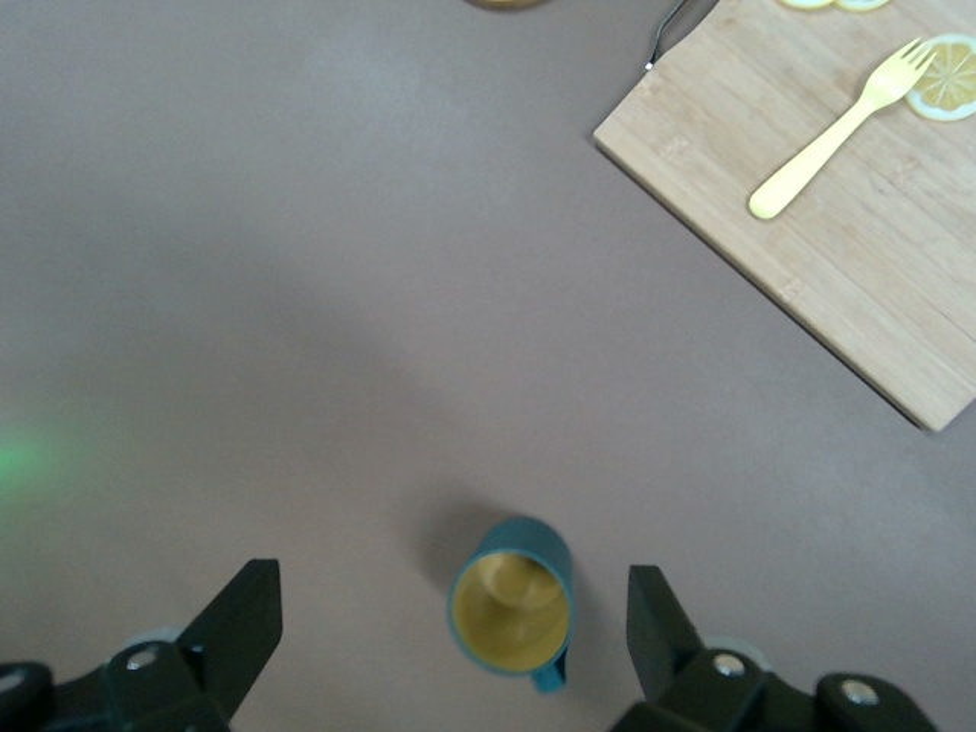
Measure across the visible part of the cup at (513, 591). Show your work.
Actual size ≈ 11.2 cm
Endpoints: (500, 673), (526, 517)
Size in the image = √((526 - 500)² + (673 - 517)²) = 158 px
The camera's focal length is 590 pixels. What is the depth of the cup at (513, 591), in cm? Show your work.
Distance = focal length × actual size / size in the image = 590 × 11.2 / 158 = 41.8 cm
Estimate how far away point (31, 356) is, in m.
0.539
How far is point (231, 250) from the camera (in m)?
0.509
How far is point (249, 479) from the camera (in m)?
0.508
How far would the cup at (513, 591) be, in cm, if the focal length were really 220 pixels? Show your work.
Distance = focal length × actual size / size in the image = 220 × 11.2 / 158 = 15.6 cm
